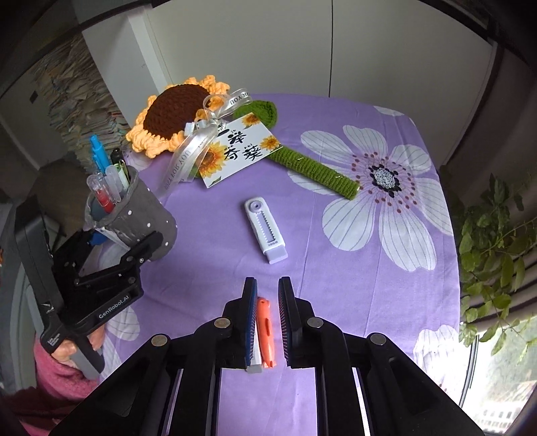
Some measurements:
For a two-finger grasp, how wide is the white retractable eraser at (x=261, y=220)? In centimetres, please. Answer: 2.4 cm
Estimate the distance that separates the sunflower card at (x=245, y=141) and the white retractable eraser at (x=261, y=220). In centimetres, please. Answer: 11.8 cm
